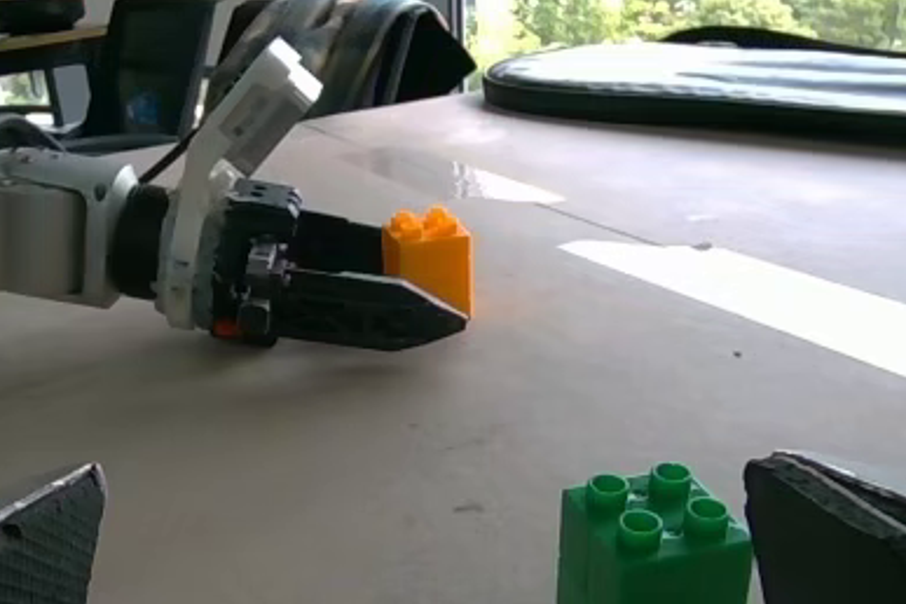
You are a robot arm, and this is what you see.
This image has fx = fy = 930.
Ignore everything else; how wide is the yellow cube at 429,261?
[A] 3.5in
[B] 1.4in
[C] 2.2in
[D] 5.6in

[B]

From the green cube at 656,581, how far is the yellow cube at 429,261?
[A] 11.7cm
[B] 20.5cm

[B]

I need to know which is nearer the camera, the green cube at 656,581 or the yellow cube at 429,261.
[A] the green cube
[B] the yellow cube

[A]

